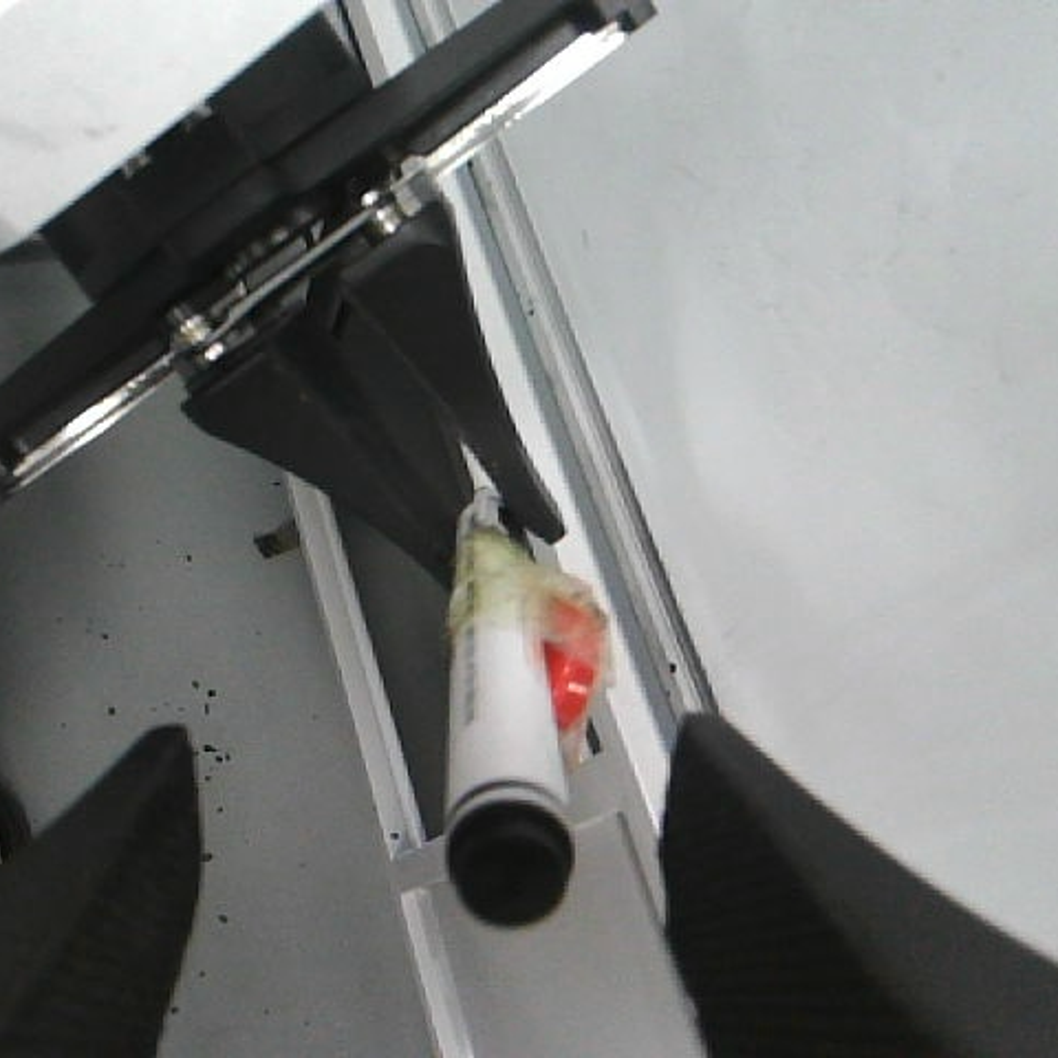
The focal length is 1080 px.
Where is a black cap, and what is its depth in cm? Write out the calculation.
Pixel: (510, 849)
Opposite edges: (448, 862), (571, 862)
Span in pixels = 571 − 448 = 123 px
Actual span ≈ 1.4 cm
Distance from the camera = focal length × actual span / span in pixels = 1080 × 1.4 / 123 = 12.3 cm
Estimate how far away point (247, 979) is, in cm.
101.0
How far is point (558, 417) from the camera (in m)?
0.375
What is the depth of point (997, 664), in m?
0.205
